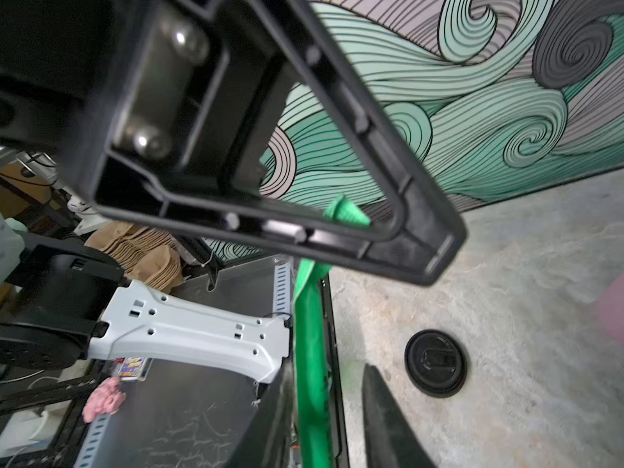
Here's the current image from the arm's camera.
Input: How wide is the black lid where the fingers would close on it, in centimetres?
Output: It's about 8.5 centimeters across.
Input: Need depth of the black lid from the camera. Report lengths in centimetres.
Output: The camera is 39.8 centimeters from the black lid.
